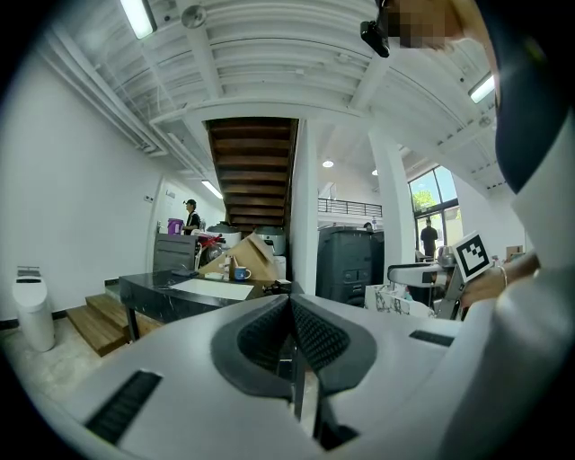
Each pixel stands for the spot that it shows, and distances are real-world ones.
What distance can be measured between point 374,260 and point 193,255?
1.821 meters

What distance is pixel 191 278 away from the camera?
2.496 ft

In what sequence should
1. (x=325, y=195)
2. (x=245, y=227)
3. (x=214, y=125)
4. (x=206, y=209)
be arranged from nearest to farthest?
(x=214, y=125), (x=245, y=227), (x=206, y=209), (x=325, y=195)

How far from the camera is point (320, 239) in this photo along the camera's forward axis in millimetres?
1450

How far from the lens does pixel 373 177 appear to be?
16.264ft

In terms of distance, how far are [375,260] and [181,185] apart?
3.943 meters

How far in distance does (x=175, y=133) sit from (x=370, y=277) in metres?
3.324

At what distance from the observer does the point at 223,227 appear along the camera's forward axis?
1811 mm

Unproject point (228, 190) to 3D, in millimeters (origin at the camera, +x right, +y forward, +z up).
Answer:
(-1093, 2313, 737)

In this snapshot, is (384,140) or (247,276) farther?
(384,140)

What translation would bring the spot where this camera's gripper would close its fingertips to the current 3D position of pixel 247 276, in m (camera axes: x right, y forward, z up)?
(-0.291, 0.781, -0.267)

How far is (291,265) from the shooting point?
216.6cm

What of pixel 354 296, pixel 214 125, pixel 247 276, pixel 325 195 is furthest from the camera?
pixel 325 195

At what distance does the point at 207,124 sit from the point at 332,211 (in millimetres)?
5056

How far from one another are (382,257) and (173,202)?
3.845 metres

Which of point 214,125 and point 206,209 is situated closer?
point 214,125

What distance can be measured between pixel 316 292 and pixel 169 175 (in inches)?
133.85

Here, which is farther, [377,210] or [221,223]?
[377,210]

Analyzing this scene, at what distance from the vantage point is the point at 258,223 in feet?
9.651

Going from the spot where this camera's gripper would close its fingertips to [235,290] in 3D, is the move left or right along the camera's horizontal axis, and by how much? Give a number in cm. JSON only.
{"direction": "left", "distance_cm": 28.6}

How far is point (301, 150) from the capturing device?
173.6cm

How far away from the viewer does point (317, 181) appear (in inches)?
50.74

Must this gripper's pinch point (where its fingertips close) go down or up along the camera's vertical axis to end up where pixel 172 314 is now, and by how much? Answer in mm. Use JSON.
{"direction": "down", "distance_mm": 297}

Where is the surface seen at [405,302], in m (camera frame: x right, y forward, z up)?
(0.660, 0.570, -0.408)

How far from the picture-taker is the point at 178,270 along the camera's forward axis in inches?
31.12

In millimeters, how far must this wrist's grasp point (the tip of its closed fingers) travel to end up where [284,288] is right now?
569

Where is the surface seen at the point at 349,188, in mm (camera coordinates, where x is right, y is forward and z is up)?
(2599, 5317, 1778)
